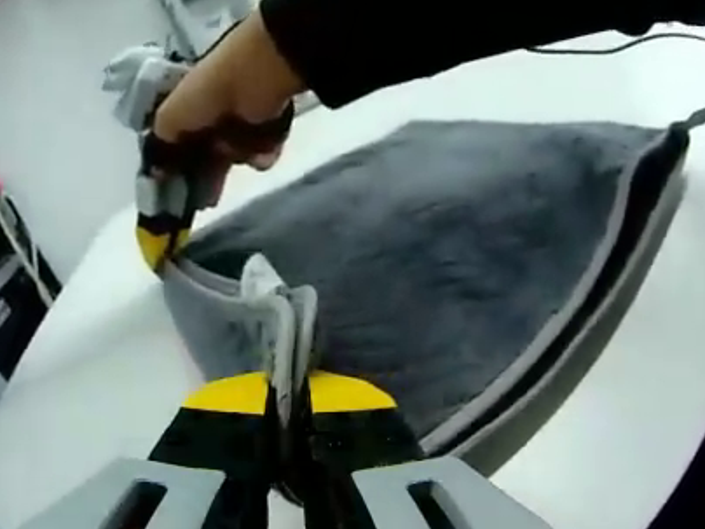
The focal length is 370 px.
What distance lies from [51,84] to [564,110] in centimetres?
295.1

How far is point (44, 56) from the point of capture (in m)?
1.628

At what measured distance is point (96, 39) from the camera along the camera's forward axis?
1811 millimetres

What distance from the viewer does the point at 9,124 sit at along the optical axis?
1627 millimetres

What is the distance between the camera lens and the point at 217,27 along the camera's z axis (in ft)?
6.090

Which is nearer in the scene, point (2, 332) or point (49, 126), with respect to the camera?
point (2, 332)

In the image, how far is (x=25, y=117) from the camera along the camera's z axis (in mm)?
1691

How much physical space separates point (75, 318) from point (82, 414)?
0.217 m

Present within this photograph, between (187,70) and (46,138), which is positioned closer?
(187,70)

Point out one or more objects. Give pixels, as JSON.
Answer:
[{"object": "grey towel", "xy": [451, 236]}]

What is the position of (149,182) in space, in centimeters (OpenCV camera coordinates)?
(-15.2, -5.9, 24.2)

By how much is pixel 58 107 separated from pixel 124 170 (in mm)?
729

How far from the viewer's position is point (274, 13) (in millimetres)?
163

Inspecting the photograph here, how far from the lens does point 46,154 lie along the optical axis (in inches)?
73.75

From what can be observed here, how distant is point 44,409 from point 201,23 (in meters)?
2.395

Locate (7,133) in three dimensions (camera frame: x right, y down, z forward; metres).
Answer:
(-2.429, -0.853, 1.638)

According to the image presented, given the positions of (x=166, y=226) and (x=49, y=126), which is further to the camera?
(x=49, y=126)

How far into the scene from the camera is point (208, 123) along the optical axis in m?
0.225
